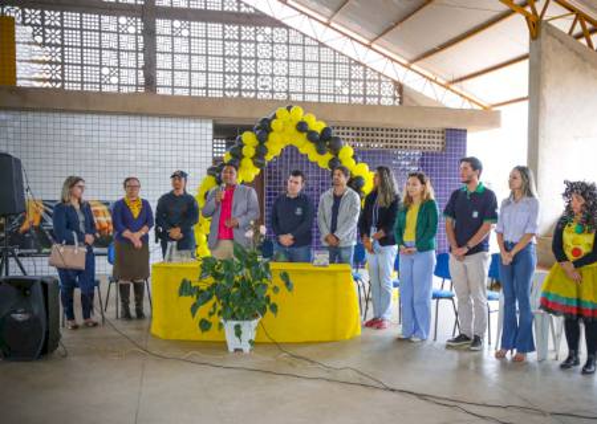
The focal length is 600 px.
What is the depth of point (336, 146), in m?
6.602
